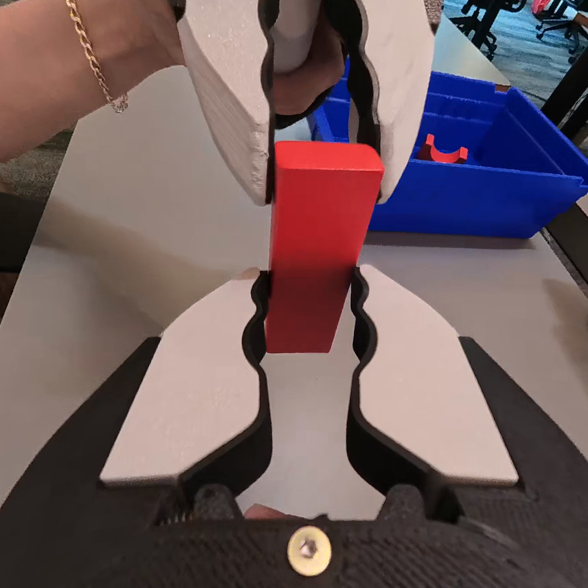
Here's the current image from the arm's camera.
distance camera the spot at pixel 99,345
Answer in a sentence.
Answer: In camera coordinates, the spot at pixel 99,345 has a depth of 28 centimetres.
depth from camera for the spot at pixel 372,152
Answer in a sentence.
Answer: Along the camera's viewing axis, the spot at pixel 372,152 is 10 centimetres out.
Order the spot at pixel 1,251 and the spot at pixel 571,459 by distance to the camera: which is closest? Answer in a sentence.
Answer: Of the spot at pixel 1,251 and the spot at pixel 571,459, nearest the camera position is the spot at pixel 571,459.
